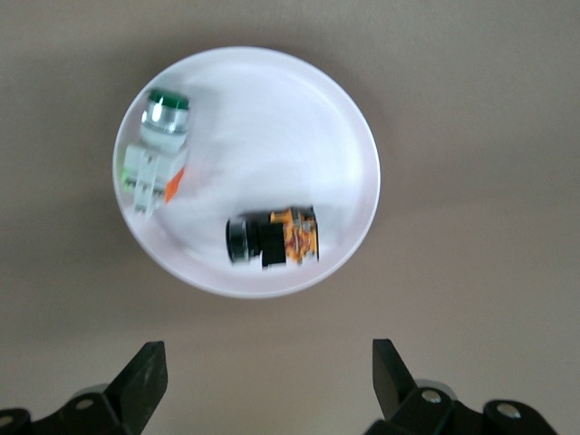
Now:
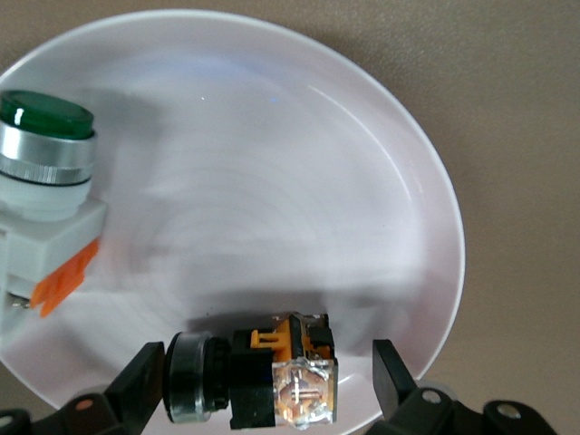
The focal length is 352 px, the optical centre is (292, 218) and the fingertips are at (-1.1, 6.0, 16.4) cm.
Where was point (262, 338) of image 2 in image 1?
[276, 215]
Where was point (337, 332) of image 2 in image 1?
[318, 216]
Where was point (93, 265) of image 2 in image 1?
[180, 182]
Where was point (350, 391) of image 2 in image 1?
[326, 254]
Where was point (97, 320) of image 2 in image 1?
[181, 216]
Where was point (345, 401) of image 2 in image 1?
[324, 257]
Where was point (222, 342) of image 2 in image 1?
[254, 223]
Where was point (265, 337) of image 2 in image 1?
[278, 214]
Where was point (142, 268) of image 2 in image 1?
[208, 183]
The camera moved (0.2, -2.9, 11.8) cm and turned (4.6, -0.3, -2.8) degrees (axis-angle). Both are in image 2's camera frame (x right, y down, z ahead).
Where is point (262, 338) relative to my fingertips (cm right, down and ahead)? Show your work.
In image 1: (276, 215)
Lens distortion: small
Without the rotation = (276, 215) rotated by (-4.6, 0.3, 2.8) degrees = (277, 243)
Disparity in y = 243 − 338 = -95 px
Pixels from centre = 243 − 218 = 25 px
Depth = (focal length × move down − pixels from centre × move ahead) / disparity = (352 × (-2.9) − 25 × 11.8) / (-95) = (-1020.8 − 295) / (-95) = -1315.8 / (-95) = 13.9 cm
Right of the camera = (x − centre x) × depth / focal length = (262 − 292) × 13.9 / 352 = -1.2 cm
Down from the camera = (y − centre y) × depth / focal length = (338 − 218) × 13.9 / 352 = 4.7 cm
Offset = (right, down, depth) − fingertips = (-1.2, 4.7, 13.9) − (-1.1, 6.0, 16.4) = (-0.1, -1.3, -2.5) cm
Is that point where the fingertips would close? maybe
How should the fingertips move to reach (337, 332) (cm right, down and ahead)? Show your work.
In image 1: (318, 216)
Lens distortion: small
Without the rotation = (318, 216) rotated by (-4.6, 0.3, 2.8) degrees = (319, 246)
Disparity in y = 246 − 332 = -86 px
Pixels from centre = 246 − 218 = 28 px
Depth = (focal length × move down − pixels from centre × move ahead) / disparity = (352 × (-2.9) − 28 × 11.8) / (-86) = (-1020.8 − 330.4) / (-86) = -1351.2 / (-86) = 15.7 cm
Right of the camera = (x − centre x) × depth / focal length = (337 − 292) × 15.7 / 352 = 2.0 cm
Down from the camera = (y − centre y) × depth / focal length = (332 − 218) × 15.7 / 352 = 5.1 cm
Offset = (right, down, depth) − fingertips = (2.0, 5.1, 15.7) − (-1.1, 6.0, 16.4) = (3.1, -0.9, -0.7) cm
Is that point where the fingertips would close? maybe
